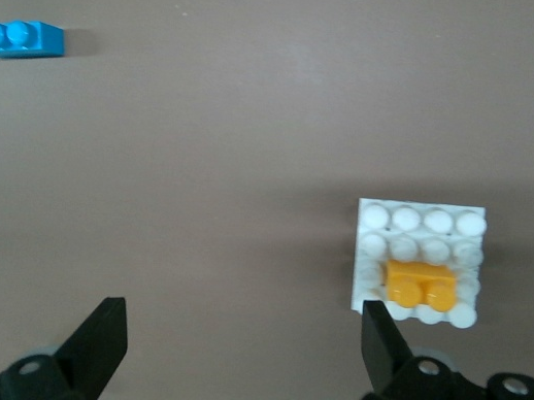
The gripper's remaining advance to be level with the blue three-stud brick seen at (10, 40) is 29.7 cm.
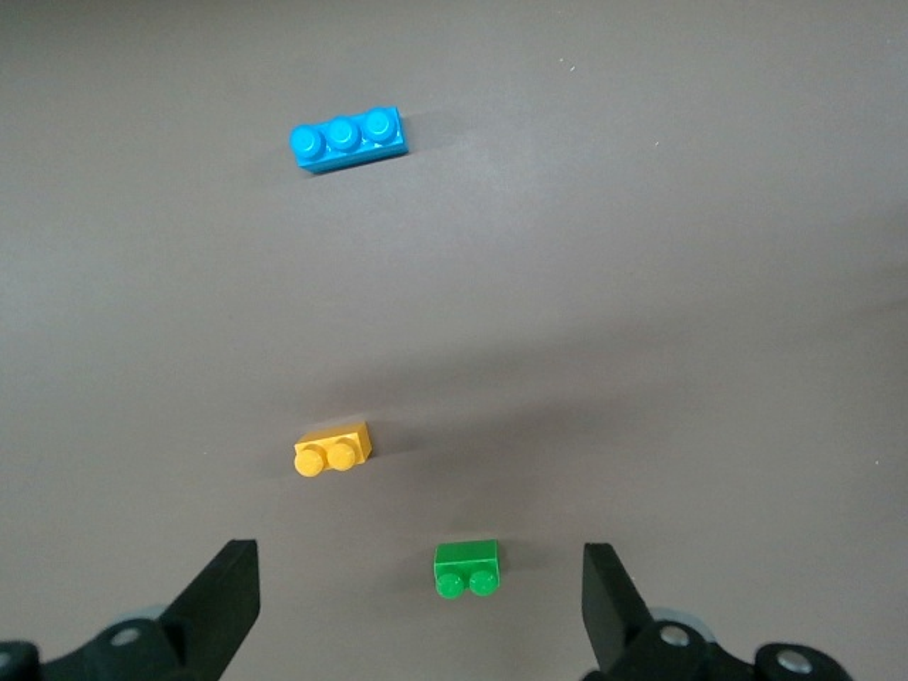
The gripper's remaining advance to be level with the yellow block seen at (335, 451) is 33.2 cm.
